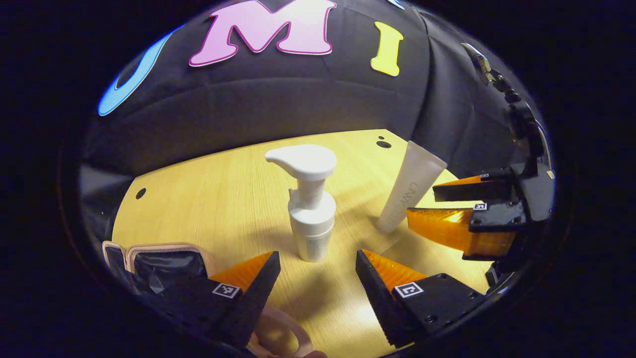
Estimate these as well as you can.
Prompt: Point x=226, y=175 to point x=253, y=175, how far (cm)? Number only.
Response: 7.5

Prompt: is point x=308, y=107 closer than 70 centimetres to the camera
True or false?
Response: True.

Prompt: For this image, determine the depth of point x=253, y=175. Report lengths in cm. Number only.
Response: 35.8

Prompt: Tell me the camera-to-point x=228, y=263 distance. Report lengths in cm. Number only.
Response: 19.4

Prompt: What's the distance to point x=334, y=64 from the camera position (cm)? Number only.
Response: 31.9

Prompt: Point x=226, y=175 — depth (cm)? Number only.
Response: 34.9

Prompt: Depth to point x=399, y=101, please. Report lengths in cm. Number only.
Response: 50.9

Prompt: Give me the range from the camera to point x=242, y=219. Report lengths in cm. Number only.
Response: 26.9

